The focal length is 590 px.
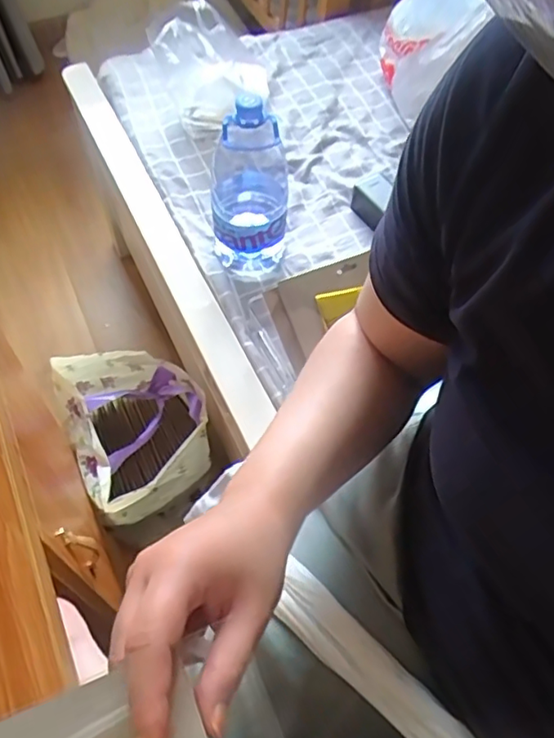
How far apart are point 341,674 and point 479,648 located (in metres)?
0.10

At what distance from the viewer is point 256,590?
0.30 meters

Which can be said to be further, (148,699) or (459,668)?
(459,668)

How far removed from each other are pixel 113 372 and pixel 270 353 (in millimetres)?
362

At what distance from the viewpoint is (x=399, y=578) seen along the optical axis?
0.45m

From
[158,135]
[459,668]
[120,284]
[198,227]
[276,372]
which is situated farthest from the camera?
[120,284]

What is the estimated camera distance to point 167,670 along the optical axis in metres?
0.24

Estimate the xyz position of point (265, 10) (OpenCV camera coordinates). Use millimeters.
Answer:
(-26, -837, 1376)

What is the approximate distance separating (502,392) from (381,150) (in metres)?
0.76

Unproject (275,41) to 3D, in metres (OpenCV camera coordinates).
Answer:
(-0.002, -0.610, 1.098)

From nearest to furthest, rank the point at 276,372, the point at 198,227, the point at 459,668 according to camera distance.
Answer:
the point at 459,668
the point at 276,372
the point at 198,227

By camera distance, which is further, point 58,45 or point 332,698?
point 58,45

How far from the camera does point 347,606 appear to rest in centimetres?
44.7

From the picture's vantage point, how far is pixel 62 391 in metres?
0.93

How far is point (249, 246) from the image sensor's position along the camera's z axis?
2.611 ft

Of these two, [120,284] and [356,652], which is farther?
[120,284]

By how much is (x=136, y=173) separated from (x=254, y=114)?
2.108 feet

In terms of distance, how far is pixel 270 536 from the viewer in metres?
0.33

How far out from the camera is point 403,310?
37.5 centimetres

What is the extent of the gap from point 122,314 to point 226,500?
1255 millimetres

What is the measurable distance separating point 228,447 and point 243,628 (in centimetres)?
67.4

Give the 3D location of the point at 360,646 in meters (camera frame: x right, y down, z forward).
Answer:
(0.062, 0.205, 0.434)

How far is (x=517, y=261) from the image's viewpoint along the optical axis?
9.95 inches
